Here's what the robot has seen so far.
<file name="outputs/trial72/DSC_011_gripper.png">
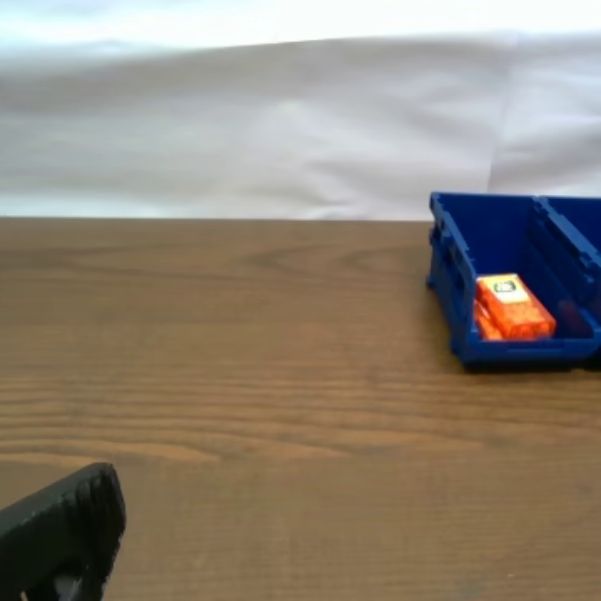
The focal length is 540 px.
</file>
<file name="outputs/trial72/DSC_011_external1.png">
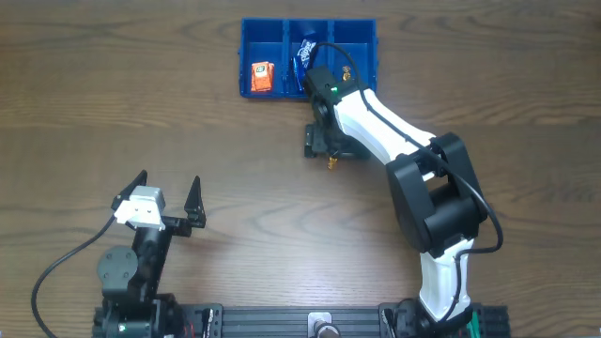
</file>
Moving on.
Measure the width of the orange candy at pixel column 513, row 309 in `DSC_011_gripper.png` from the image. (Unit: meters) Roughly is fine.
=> 0.05 meters
